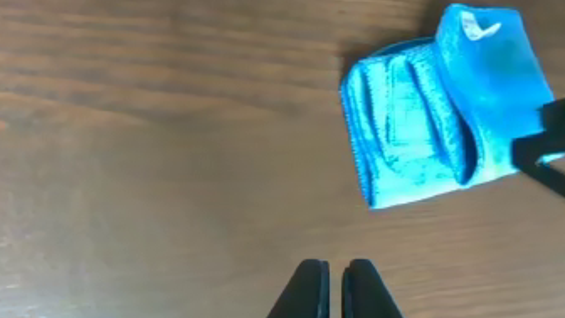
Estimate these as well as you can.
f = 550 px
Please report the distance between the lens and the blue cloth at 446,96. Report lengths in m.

0.381 m

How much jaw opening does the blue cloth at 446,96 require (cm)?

10.8 cm

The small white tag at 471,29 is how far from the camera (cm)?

39.5 cm

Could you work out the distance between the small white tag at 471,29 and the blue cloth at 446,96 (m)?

0.055 m

